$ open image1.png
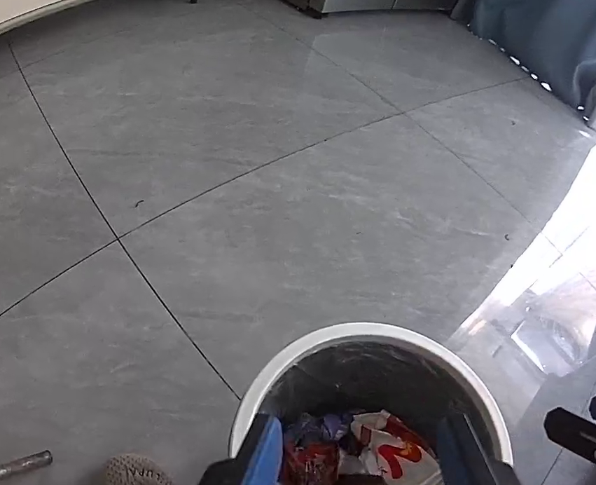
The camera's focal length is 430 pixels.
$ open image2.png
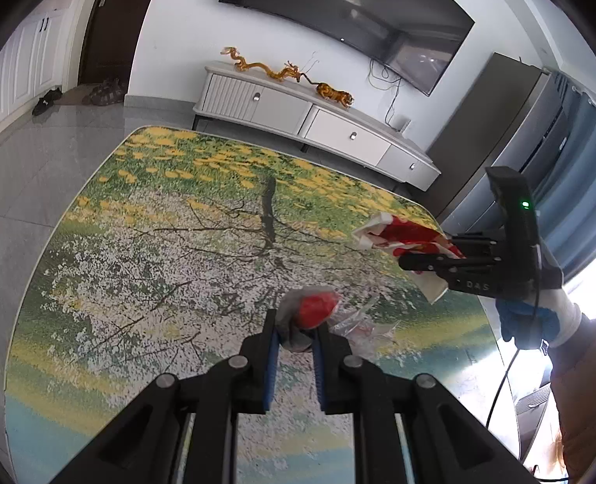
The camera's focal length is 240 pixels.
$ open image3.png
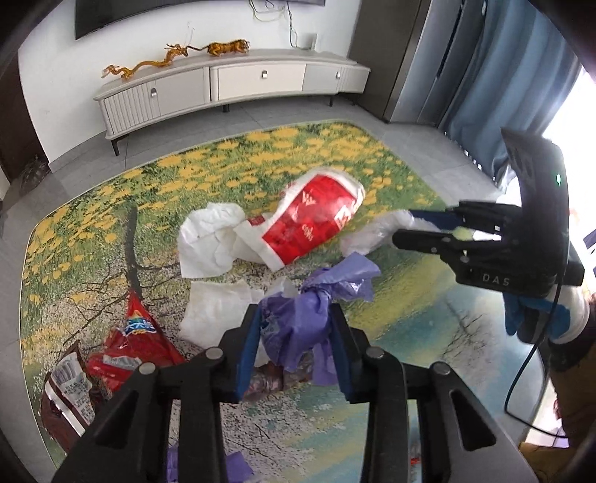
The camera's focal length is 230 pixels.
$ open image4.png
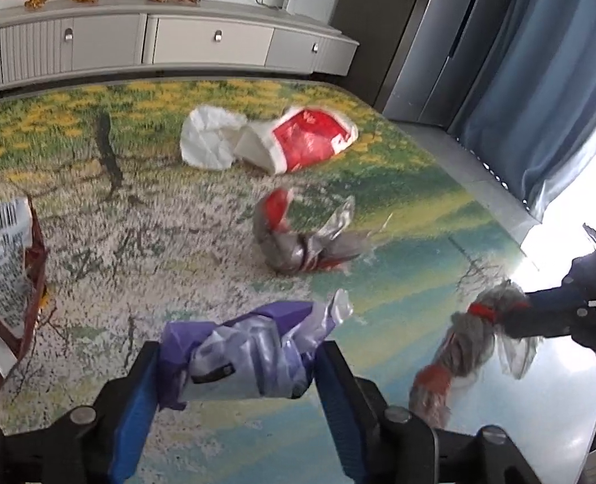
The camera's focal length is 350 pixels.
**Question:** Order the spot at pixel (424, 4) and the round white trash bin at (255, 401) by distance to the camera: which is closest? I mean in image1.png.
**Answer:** The round white trash bin at (255, 401)

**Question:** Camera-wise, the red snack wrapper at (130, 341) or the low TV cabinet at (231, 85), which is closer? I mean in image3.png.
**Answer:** The red snack wrapper

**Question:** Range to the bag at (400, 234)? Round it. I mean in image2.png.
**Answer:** 23 cm

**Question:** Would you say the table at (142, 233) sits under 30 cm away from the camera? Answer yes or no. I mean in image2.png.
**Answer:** Yes

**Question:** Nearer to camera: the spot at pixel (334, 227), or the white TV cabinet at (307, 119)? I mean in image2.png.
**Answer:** The spot at pixel (334, 227)

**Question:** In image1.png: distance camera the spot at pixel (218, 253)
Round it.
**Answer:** 73 cm

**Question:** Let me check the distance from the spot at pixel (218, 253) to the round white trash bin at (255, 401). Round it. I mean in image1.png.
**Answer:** 43 cm

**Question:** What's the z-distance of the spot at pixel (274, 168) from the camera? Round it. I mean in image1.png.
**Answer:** 88 cm

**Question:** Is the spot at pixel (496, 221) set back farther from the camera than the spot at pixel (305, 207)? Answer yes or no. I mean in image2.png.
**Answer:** Yes

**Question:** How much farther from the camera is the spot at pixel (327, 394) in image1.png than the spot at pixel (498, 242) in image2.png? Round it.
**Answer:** 26 cm

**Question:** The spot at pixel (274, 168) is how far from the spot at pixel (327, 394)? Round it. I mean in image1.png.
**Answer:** 55 cm

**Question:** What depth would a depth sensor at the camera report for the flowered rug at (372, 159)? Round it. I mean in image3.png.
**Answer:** 31 cm

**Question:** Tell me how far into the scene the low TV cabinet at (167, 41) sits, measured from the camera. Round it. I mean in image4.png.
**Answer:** 118 cm

